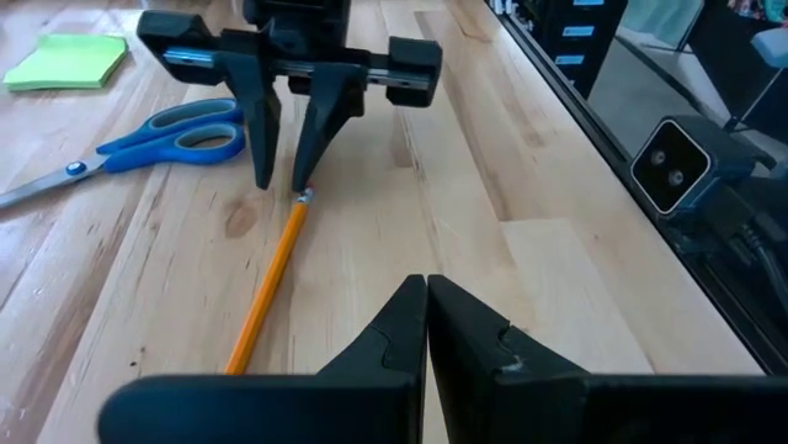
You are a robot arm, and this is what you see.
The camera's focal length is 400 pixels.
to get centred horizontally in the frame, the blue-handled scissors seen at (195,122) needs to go right.
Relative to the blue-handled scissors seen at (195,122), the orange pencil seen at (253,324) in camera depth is closer.
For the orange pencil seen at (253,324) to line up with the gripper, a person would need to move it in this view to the right.
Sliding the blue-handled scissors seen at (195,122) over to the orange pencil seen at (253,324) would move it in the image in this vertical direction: down.
